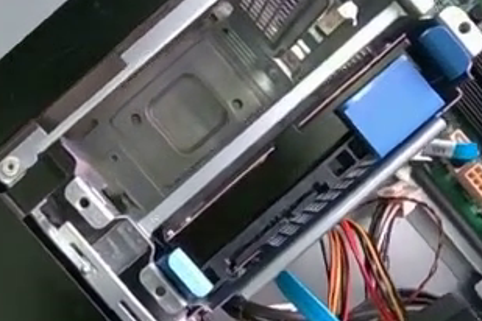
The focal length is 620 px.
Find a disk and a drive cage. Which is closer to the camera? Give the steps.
Disk: pixel (326, 209), depth ≈ 20.2 cm
Drive cage: pixel (184, 114), depth ≈ 34.6 cm
Compare the depths: 20.2 < 34.6
Answer: disk
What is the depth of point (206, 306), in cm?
20.3
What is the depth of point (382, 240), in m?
0.316
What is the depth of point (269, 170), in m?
0.195
